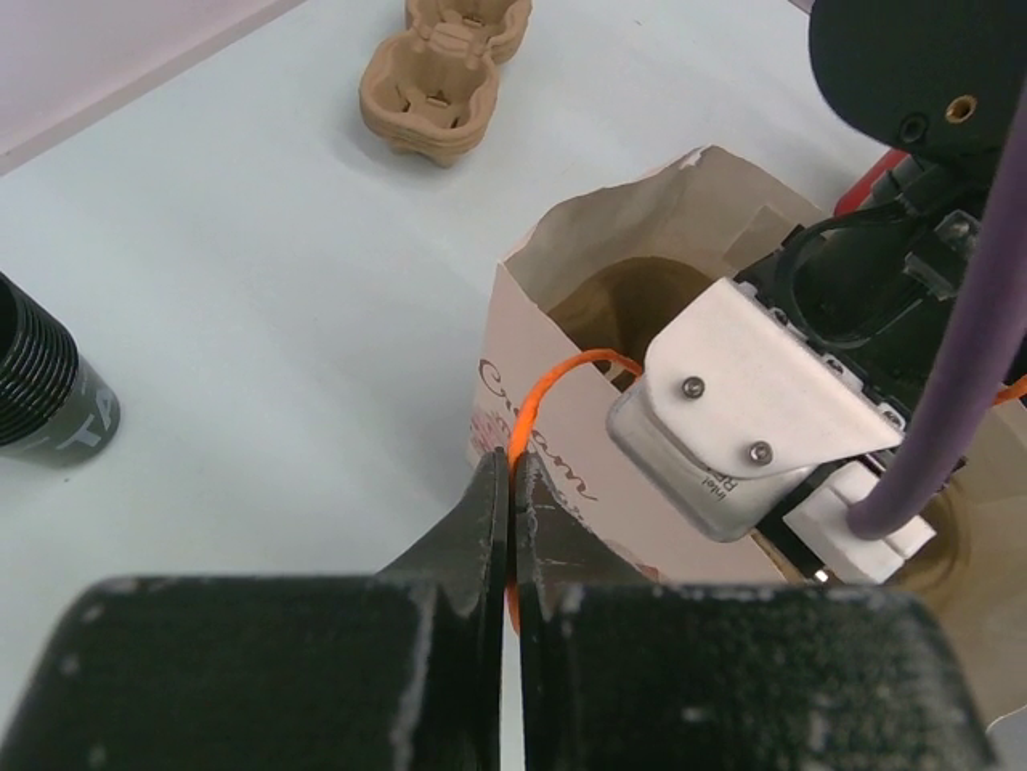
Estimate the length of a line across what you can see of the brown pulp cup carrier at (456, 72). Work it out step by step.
Real size ≈ 10.1 cm
Edges: (383, 43), (496, 89)
Size in the image = √((496 − 383)² + (89 − 43)²) = 122 px
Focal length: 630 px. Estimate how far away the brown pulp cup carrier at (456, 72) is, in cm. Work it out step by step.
Distance = focal length × real size / size in the image = 630 × 10.1 / 122 = 52.2 cm
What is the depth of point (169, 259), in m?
0.49
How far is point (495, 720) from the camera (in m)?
0.07
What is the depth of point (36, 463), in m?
0.40
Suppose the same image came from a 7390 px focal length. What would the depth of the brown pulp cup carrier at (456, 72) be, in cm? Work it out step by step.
Distance = focal length × real size / size in the image = 7390 × 10.1 / 122 = 611.8 cm
